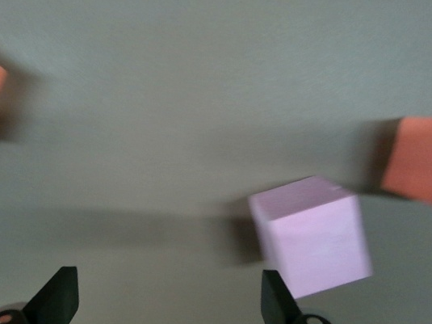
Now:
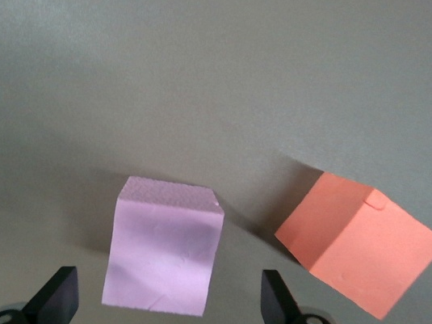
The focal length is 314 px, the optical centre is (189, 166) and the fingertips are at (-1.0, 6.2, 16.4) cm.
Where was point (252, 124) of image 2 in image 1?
[326, 109]
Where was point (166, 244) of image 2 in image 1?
[320, 237]
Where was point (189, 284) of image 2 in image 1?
[351, 257]
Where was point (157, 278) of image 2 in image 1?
[325, 263]
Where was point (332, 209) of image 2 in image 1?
[430, 148]
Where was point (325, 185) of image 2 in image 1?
[409, 128]
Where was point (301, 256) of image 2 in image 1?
[421, 196]
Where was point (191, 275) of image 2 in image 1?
[350, 250]
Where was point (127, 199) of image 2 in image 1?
[274, 218]
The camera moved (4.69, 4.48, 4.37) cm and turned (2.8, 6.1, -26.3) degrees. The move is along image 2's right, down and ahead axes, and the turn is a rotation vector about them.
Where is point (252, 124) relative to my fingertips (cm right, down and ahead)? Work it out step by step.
Match in image 1: (326, 109)
Lens distortion: small
Corrected for the turn = (326, 109) rotated by (-2.8, -6.1, 26.3) degrees = (296, 182)
Shift in y = 182 - 124 = 58 px
Pixels from centre = 182 - 166 = 16 px
Depth = (focal length * move down - pixels from centre * move ahead) / shift = (314 * 4.48 - 16 * 4.37) / 58 = (1406.72 - 69.92) / 58 = 1336.8 / 58 = 23.0 cm
Right of the camera = (x - centre x) * depth / focal length = (252 - 189) * 23.0 / 314 = 4.6 cm
Down from the camera = (y - centre y) * depth / focal length = (124 - 166) * 23.0 / 314 = -3.1 cm
From the fingertips = (right, down, depth) - fingertips = (4.6, -3.1, 23.0) - (-1.0, 6.2, 16.4) = (5.6, -9.3, 6.6) cm
Between the fingers? no
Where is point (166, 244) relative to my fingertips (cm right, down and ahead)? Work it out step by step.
Match in image 1: (320, 237)
Lens distortion: small
Corrected for the turn = (320, 237) rotated by (-2.8, -6.1, 26.3) degrees = (238, 293)
Shift in x = 238 - 166 = 72 px
Pixels from centre = 238 - 189 = 49 px
Depth = (focal length * move right - pixels from centre * move ahead) / shift = (314 * 4.69 - 49 * 4.37) / 72 = (1472.66 - 214.13) / 72 = 1258.53 / 72 = 17.5 cm
Right of the camera = (x - centre x) * depth / focal length = (166 - 189) * 17.5 / 314 = -1.3 cm
Down from the camera = (y - centre y) * depth / focal length = (244 - 166) * 17.5 / 314 = 4.3 cm
From the fingertips = (right, down, depth) - fingertips = (-1.3, 4.3, 17.5) - (-1.0, 6.2, 16.4) = (-0.3, -1.9, 1.1) cm
Between the fingers? maybe
